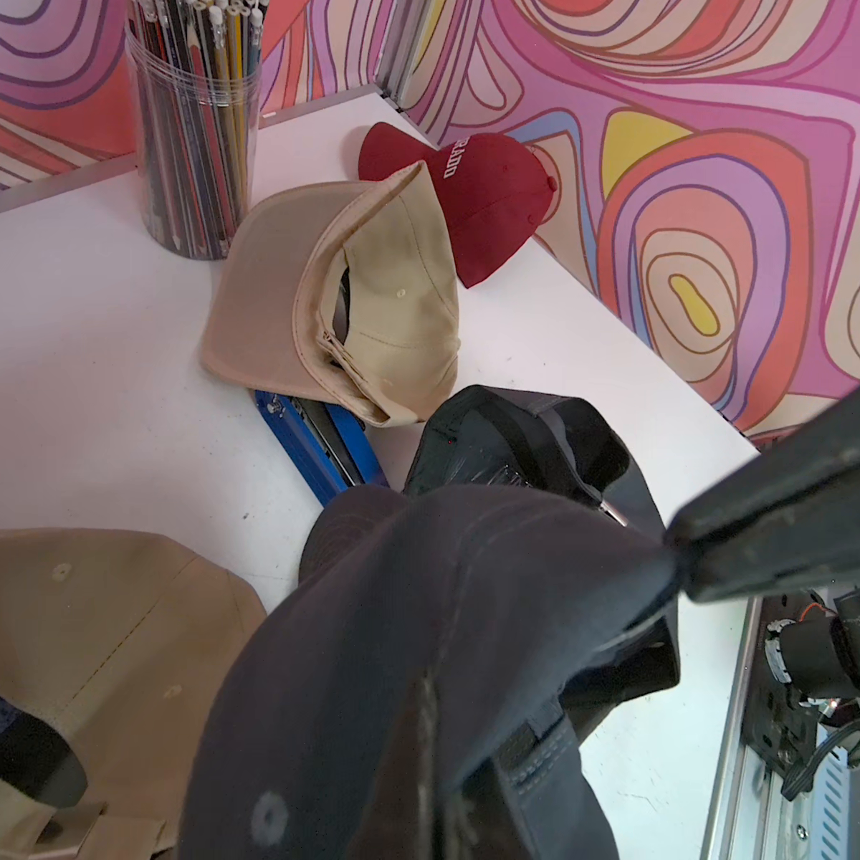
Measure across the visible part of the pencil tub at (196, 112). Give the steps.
Actual size ≈ 8.2 cm
Edge pixels: (137, 137), (254, 137)
Size in pixels = 254 − 137 = 117 px
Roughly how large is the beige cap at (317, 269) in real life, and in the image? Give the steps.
Actual size ≈ 20.1 cm
Edge pixels: (232, 244), (457, 311)
Size in pixels = √((457 − 232)² + (311 − 244)²) = 235 px
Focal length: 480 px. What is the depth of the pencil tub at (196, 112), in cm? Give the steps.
Depth = focal length × actual size / size in pixels = 480 × 8.2 / 117 = 33.6 cm
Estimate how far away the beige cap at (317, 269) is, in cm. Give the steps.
Depth = focal length × actual size / size in pixels = 480 × 20.1 / 235 = 41.1 cm
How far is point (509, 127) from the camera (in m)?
0.657
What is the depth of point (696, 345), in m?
0.664
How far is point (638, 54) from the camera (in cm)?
53.3
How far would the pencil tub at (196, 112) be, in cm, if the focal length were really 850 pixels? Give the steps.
Depth = focal length × actual size / size in pixels = 850 × 8.2 / 117 = 59.6 cm
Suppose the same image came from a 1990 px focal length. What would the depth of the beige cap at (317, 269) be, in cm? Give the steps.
Depth = focal length × actual size / size in pixels = 1990 × 20.1 / 235 = 170.2 cm
